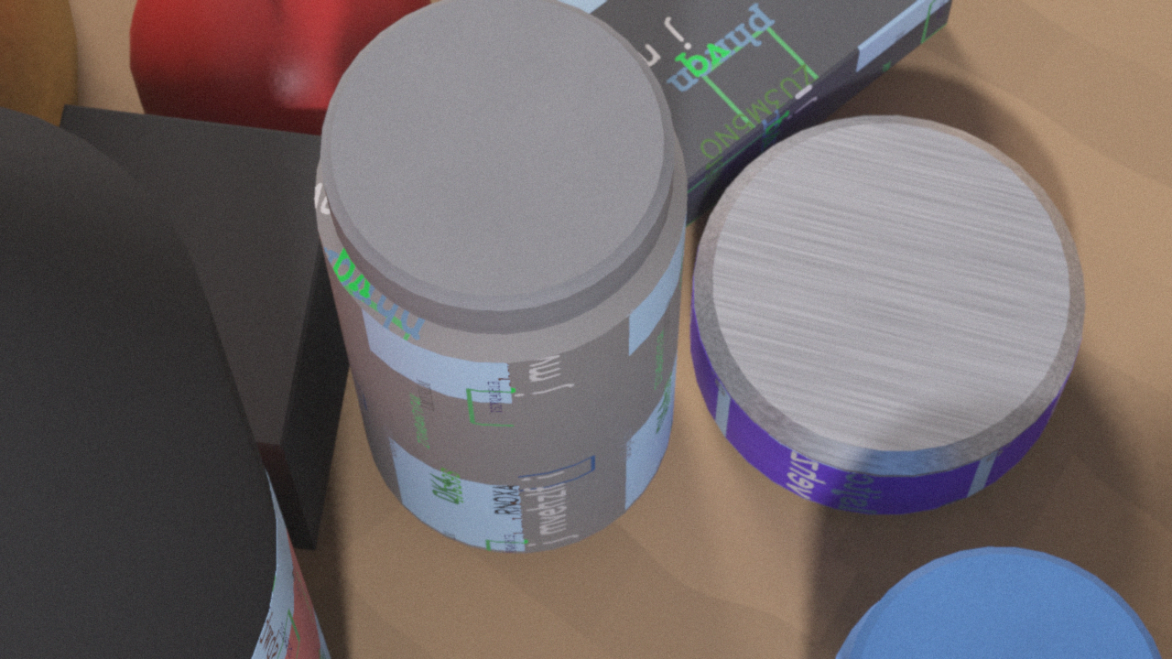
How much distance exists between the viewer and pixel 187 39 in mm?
593

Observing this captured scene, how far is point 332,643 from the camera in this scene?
60.3 cm

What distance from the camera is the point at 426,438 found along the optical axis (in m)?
0.548

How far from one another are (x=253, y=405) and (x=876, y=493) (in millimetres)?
137

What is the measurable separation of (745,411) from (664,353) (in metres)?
0.048

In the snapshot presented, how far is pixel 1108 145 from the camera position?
64.7 cm

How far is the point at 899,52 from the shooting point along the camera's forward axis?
650mm

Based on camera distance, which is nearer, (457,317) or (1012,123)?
(457,317)

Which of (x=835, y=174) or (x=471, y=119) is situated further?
(x=835, y=174)

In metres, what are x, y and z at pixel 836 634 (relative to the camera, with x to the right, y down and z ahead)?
(0.055, 0.067, 0.603)

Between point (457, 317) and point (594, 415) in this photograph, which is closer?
point (457, 317)

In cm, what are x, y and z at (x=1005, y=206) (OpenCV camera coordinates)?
(9.2, -2.7, 60.3)

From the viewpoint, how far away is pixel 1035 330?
0.592 meters

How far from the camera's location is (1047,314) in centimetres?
59.3

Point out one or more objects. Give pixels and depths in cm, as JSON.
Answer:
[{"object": "can", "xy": [884, 314], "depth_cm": 59.3}]

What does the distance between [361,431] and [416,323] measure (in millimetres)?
126

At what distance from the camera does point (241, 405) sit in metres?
0.416

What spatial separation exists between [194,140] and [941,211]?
0.531 ft
